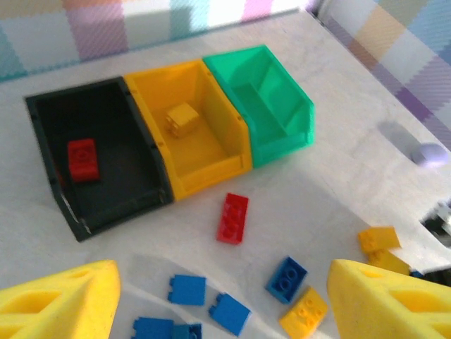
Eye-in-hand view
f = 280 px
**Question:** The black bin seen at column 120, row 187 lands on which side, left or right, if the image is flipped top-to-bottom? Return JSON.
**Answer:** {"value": "left"}

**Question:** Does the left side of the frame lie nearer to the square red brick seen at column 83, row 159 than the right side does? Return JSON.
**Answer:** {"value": "yes"}

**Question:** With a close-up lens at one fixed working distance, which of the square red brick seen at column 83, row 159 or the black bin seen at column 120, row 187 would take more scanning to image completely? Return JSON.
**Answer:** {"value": "the black bin"}

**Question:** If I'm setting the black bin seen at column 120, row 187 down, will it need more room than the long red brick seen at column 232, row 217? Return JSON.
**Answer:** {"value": "yes"}

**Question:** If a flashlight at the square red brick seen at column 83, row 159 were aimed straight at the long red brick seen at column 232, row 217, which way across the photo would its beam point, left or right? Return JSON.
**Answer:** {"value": "right"}

